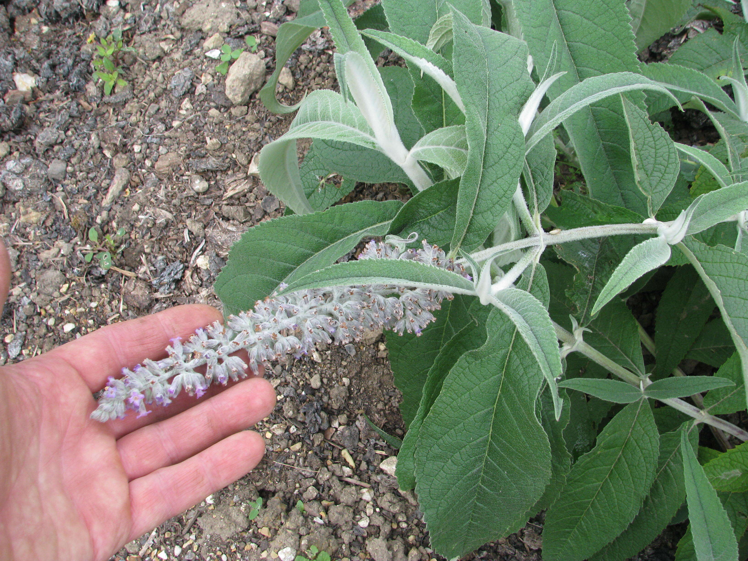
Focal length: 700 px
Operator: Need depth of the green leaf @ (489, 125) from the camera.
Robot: Approximately 30.0 centimetres.
